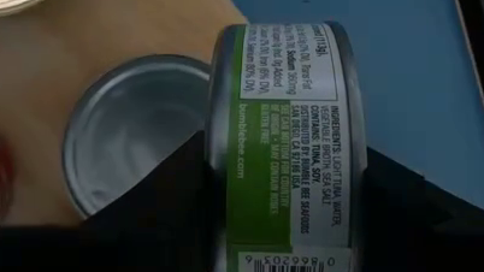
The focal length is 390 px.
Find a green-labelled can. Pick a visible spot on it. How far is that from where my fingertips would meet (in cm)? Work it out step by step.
Where the fingertips would meet: at (274, 146), depth ≈ 10.9 cm
Green-labelled can: at (288, 151), depth ≈ 7.9 cm
Forward = object depth - fingertip depth = 7.9 - 10.9 = -3.0 cm
Right of the fingertips ≈ 0.0 cm
Down from the fingertips ≈ -0.4 cm
Straight-line distance = √(forward² + right² + down²) = √((-3.0)² + 0.0² + (-0.4)²) = 3.0 cm
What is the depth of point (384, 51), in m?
0.29
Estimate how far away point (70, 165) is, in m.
0.15
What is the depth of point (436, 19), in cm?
30.4
